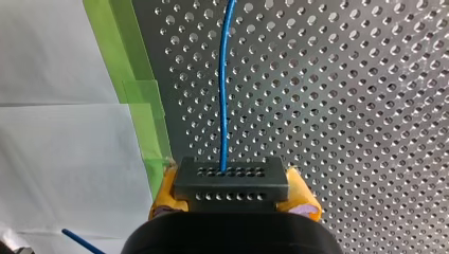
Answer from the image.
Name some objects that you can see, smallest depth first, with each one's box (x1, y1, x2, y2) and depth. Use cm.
- green tape: [84, 0, 172, 197], 33.1 cm
- perforated metal plate: [134, 0, 449, 253], 34.9 cm
- white paper sheet: [0, 0, 118, 106], 35.7 cm
- white paper sheet: [0, 105, 151, 247], 44.8 cm

